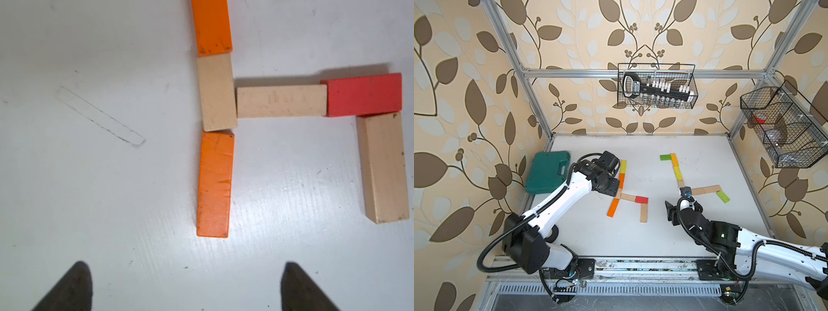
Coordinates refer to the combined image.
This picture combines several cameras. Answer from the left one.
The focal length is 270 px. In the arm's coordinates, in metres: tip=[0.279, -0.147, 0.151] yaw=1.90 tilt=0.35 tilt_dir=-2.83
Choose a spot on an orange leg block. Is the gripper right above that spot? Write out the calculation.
Orange leg block: pixel (215, 184)
Spot straight below the gripper: (184, 161)
Offset right in the image: about 0.027 m
Offset up in the image: about -0.017 m
Image right, in the arm's axes = (cos(yaw), sin(yaw)) = (cos(1.90), sin(1.90)) = (-0.323, 0.946)
Image up, in the arm's axes = (-sin(yaw), cos(yaw)) = (-0.946, -0.323)
Move = offset right * image right + offset up * image up = 0.027 * (-0.323, 0.946) + (-0.017) * (-0.946, -0.323) = (0.007, 0.031) m
New position = tip + move = (0.279, -0.147) + (0.007, 0.031) = (0.286, -0.116) m
Length of the move = sqrt(0.007^2 + 0.031^2) = 0.032 m
Lined up (within 0.02 m)? 0.032 >= 0.02, so no
